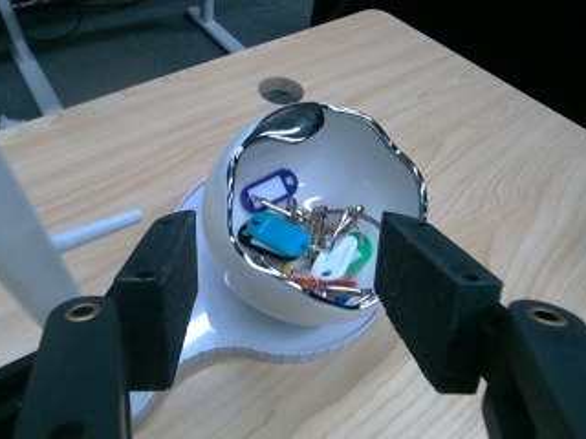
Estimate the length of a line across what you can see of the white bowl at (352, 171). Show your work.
Physical size ≈ 13.6 cm
Opposite edges: (262, 312), (356, 111)
Apparent size = √((356 - 262)² + (312 - 111)²) = 222 px
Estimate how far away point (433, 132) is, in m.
0.411
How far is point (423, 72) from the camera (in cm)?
47.6
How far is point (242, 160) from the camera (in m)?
0.272
